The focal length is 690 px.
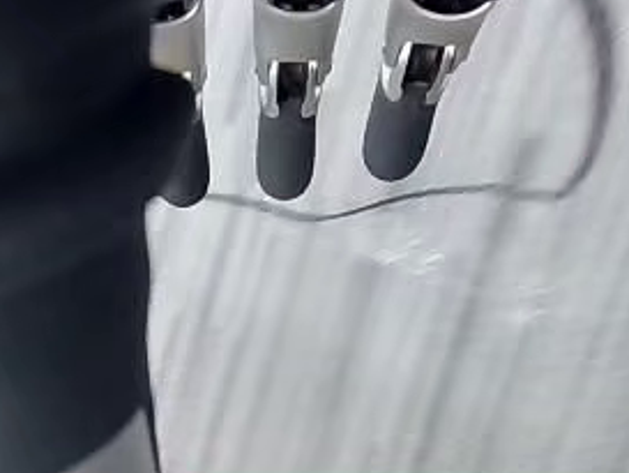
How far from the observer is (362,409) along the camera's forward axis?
0.843m

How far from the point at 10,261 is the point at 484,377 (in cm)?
74.5

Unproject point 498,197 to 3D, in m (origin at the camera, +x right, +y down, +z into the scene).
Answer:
(0.189, -0.037, 0.792)

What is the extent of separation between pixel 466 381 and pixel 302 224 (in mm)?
333

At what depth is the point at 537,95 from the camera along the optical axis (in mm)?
792

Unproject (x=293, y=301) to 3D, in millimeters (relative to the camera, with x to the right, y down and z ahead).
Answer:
(-30, 88, 965)

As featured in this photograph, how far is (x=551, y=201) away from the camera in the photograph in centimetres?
75.1

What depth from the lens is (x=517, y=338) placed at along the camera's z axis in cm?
73.7

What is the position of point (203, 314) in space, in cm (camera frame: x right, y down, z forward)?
(-17.7, 12.3, 110.1)

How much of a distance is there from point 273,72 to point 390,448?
68.9 centimetres

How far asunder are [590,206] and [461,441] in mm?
262

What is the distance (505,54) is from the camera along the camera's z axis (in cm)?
83.1

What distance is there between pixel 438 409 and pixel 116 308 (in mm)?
760

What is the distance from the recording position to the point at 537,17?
81.5 cm

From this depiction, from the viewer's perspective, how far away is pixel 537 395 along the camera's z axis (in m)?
0.708

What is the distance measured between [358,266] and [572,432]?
32.6 centimetres

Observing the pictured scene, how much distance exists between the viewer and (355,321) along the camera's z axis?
88.4 cm

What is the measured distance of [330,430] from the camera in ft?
2.856
